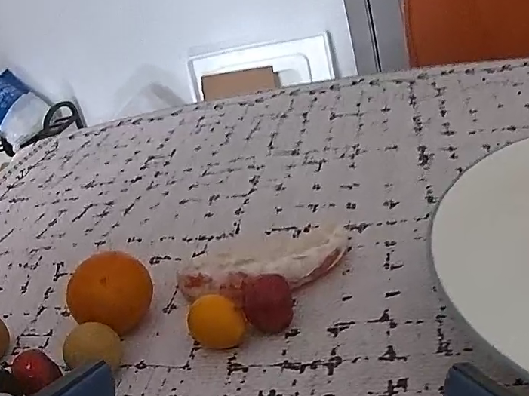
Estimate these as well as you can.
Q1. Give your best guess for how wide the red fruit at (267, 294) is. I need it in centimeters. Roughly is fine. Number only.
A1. 2

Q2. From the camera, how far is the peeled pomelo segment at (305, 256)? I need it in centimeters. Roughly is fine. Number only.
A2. 26

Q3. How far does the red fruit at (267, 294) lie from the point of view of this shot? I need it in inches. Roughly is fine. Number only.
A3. 9

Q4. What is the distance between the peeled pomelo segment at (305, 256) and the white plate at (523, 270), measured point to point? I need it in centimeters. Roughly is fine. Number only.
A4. 10

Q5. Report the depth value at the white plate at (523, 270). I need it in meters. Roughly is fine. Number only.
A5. 0.22

